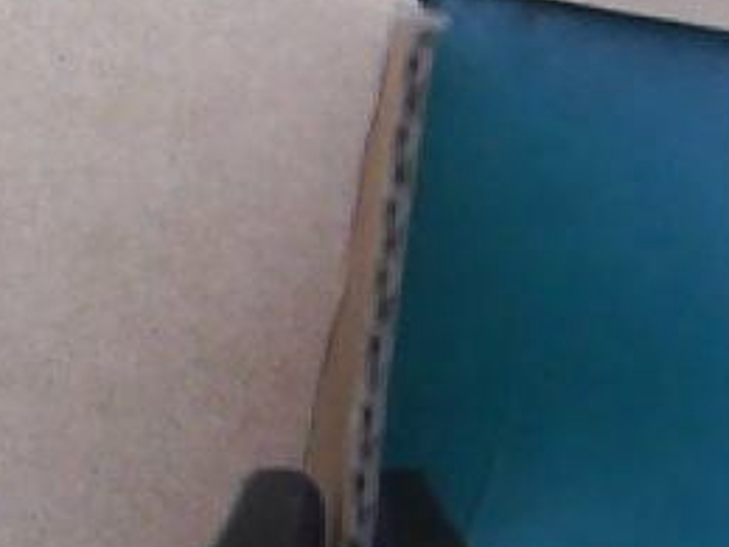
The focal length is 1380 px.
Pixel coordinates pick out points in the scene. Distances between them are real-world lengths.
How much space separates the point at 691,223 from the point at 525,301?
2.2cm

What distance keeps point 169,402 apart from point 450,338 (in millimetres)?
40

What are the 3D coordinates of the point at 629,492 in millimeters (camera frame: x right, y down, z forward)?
(33, 27, 176)

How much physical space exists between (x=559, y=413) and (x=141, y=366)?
56 mm

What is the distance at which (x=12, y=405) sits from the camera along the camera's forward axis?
0.634 feet

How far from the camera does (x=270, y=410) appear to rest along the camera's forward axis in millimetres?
185

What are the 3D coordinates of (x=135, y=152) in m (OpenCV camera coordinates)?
(-0.031, -0.016, 0.184)

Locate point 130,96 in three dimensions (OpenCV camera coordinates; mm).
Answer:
(-31, -24, 184)

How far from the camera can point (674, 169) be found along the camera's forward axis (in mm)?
169

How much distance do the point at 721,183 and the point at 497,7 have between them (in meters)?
0.035

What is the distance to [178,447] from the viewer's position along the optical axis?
19.0 centimetres

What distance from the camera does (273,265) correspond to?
0.182 m

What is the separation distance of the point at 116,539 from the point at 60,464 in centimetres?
1.3

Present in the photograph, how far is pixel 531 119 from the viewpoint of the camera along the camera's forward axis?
17.2cm

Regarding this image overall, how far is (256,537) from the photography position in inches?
4.13

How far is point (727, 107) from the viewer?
0.547 ft

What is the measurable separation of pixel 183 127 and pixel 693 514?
3.21 inches

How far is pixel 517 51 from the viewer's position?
0.171m
